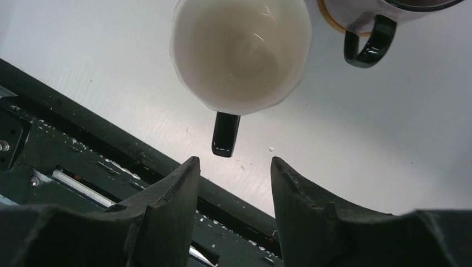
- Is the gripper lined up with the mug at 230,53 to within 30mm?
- No.
